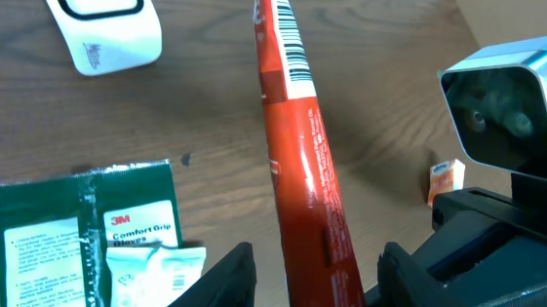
<question>Does reaching the packet at (326, 292) with the camera take a longer move than reaching the green package?</question>
<answer>no</answer>
<question>Which way does the green package slide in the picture if it's pulled away from the packet at (326, 292), left or right?</question>
<answer>left</answer>
<question>Suppose the image were accidentally flipped horizontally. Would the green package then show up to the left or right of the packet at (326, 292)?</question>
<answer>right</answer>
